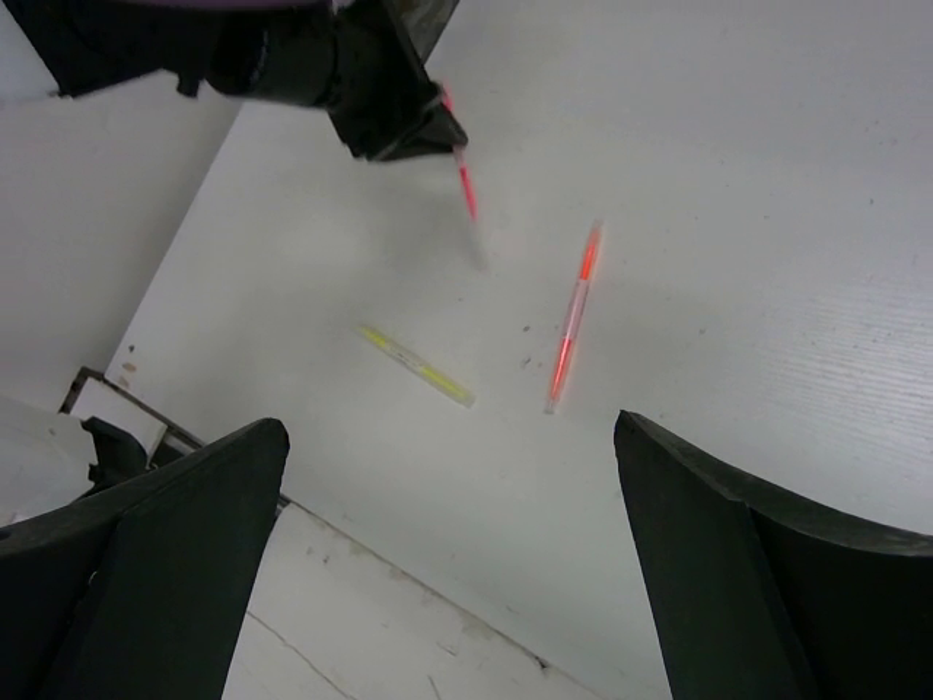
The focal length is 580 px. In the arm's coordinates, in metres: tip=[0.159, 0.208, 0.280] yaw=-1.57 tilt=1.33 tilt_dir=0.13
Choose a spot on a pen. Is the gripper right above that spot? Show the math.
Pen: at (572, 324)
Where the gripper would land: (658, 534)
Gap right in the picture ≈ -0.039 m
Gap up in the picture ≈ 0.152 m
Picture right, in the arm's axes = (cos(yaw), sin(yaw)) = (cos(-1.57), sin(-1.57)) = (0.001, -1.000)
Picture up, in the arm's axes = (-sin(yaw), cos(yaw)) = (1.000, 0.001)
Move = gap right × picture right + gap up × picture up = -0.039 × (0.001, -1.000) + 0.152 × (1.000, 0.001) = (0.152, 0.039) m
Target = tip + move = (0.159, 0.208) + (0.152, 0.039) = (0.311, 0.247) m
Distance to move = √(0.152² + 0.039²) = 0.157 m
Lined up (within 0.02 m)? 0.157 ≥ 0.02, so no
